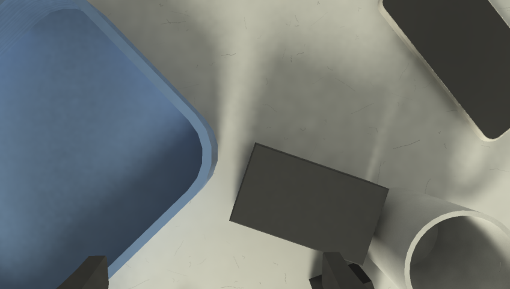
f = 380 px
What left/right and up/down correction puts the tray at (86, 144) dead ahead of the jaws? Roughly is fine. 5 in to the left / 1 in up
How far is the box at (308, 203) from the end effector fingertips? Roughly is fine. 5 in
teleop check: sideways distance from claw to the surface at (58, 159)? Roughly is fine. 6 in to the left
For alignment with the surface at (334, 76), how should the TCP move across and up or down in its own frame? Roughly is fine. 4 in to the right / 3 in up
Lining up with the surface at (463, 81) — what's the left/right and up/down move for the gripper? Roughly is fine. 8 in to the right / 3 in up
